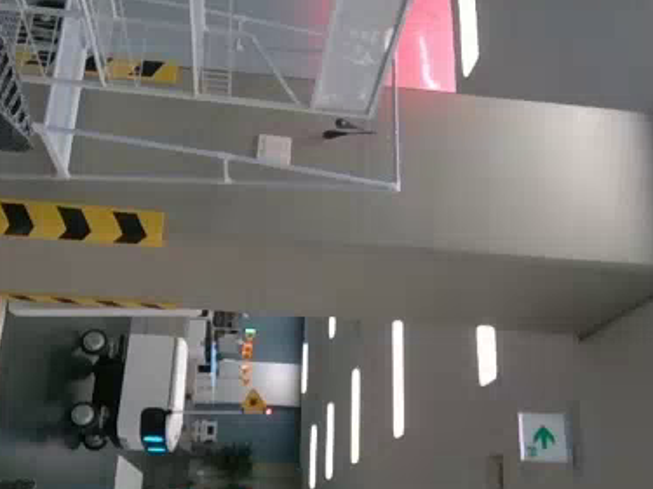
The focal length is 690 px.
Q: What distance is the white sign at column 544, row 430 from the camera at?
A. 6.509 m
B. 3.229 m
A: B
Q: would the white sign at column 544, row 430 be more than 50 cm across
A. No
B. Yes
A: A
